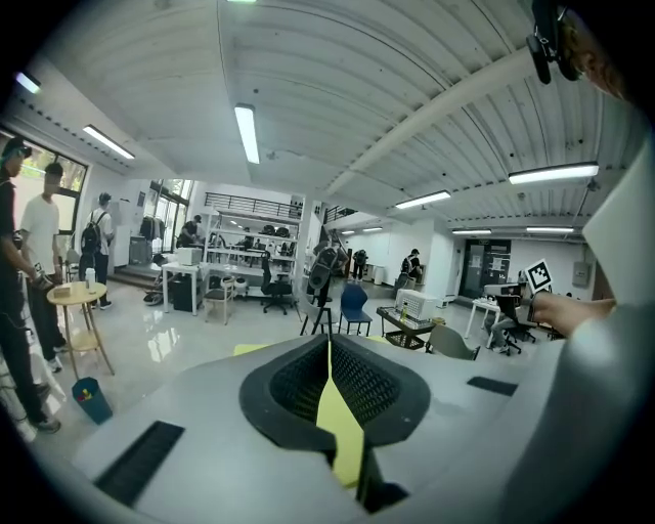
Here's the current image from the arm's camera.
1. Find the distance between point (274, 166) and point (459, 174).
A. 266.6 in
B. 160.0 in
B
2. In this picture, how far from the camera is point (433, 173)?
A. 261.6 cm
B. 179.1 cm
A
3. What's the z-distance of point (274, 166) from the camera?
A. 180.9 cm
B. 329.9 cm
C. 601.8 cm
B
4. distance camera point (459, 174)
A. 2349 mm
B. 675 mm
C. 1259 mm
A
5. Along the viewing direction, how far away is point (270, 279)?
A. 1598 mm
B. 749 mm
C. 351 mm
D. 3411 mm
D
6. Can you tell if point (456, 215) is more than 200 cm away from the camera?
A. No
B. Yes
B
